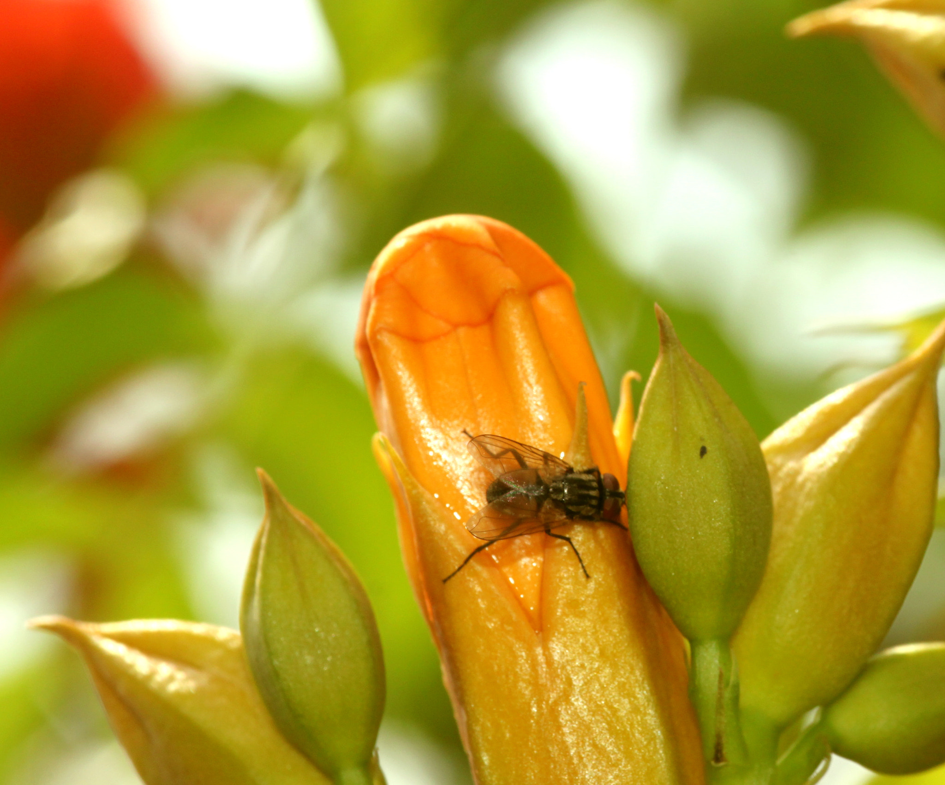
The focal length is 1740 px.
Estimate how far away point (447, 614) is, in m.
0.092
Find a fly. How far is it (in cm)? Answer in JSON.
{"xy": [538, 495], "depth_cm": 9.6}
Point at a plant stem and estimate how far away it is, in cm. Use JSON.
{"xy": [717, 703], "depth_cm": 9.1}
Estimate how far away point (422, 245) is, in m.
0.096
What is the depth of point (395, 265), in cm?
9.6
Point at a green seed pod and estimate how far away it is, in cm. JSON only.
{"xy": [696, 496], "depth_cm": 8.9}
